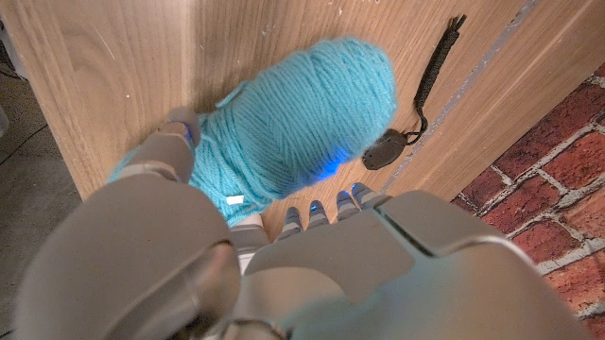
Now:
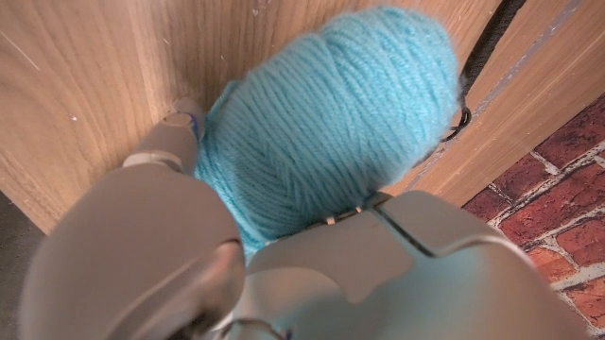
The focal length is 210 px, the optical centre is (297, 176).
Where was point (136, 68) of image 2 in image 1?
[178, 64]
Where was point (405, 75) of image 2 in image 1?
[356, 78]
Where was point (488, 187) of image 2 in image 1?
[458, 196]
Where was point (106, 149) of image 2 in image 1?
[144, 123]
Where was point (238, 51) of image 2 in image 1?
[250, 58]
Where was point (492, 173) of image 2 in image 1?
[459, 182]
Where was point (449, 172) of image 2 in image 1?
[420, 176]
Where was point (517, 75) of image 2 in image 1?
[464, 95]
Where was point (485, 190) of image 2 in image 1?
[455, 199]
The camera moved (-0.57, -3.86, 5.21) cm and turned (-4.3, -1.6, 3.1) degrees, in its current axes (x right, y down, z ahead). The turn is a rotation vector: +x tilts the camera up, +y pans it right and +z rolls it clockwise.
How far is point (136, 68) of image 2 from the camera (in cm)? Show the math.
In image 1: (178, 64)
Lens distortion: small, but non-square pixels can throw off triangulation
Depth ≈ 13.2 cm
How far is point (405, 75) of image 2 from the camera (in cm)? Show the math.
In image 1: (356, 78)
Lens distortion: small, but non-square pixels can throw off triangulation
Depth ≈ 9.5 cm
